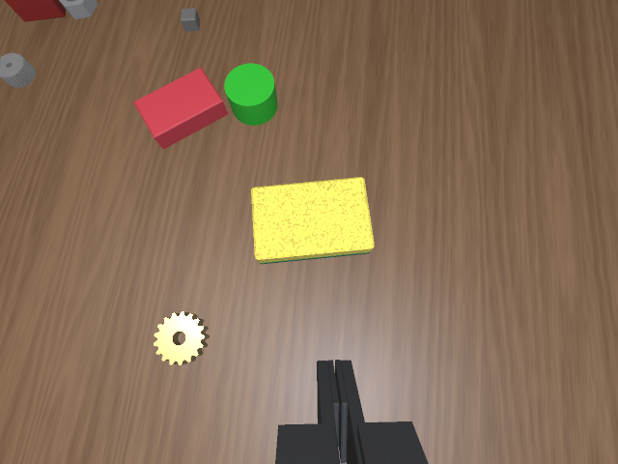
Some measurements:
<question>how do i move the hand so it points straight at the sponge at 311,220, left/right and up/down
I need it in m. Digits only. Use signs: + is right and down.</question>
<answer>-0.002, -0.011</answer>
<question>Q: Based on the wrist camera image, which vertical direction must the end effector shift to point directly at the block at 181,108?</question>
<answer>up</answer>
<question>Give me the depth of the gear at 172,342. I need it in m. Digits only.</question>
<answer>0.299</answer>
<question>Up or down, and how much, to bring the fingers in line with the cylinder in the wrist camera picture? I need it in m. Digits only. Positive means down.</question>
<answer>-0.122</answer>
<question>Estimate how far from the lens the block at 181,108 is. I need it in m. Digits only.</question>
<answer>0.347</answer>
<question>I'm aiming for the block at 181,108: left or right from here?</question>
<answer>left</answer>
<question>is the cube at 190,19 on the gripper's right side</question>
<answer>no</answer>
